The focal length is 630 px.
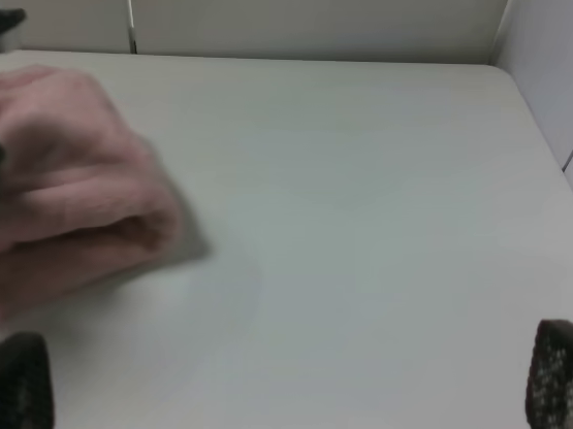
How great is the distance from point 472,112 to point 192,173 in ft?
0.975

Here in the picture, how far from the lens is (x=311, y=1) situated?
0.684 meters

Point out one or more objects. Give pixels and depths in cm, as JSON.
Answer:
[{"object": "towel", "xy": [54, 190], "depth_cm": 41.1}, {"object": "side panel", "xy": [560, 75], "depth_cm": 61.2}]

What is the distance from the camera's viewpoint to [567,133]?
0.599m

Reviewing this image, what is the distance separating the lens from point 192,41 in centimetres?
70.3

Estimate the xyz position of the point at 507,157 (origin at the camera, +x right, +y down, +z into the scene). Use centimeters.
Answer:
(20.8, -5.4, 60.2)

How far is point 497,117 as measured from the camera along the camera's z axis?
647 millimetres

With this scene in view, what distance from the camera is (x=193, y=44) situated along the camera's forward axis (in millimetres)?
706

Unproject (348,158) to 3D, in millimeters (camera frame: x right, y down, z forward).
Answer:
(57, -52, 583)

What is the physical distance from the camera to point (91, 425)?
0.383 meters

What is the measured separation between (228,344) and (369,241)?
0.148m

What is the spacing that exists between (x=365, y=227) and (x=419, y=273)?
0.060 meters

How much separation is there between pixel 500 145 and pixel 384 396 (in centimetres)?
30.7

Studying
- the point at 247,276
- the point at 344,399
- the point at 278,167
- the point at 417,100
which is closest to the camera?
the point at 344,399

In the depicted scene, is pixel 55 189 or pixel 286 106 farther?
pixel 286 106

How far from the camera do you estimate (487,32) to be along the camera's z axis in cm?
73.7

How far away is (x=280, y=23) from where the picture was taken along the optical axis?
0.699m

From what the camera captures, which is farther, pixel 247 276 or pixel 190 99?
pixel 190 99
